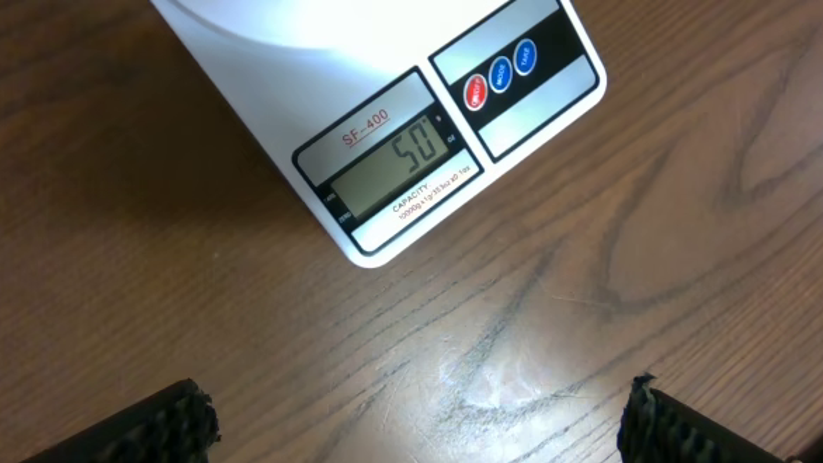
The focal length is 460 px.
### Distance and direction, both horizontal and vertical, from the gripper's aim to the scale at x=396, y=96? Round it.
0 inches to the left, then 2 inches up

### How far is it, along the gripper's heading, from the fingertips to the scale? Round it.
About 5 inches

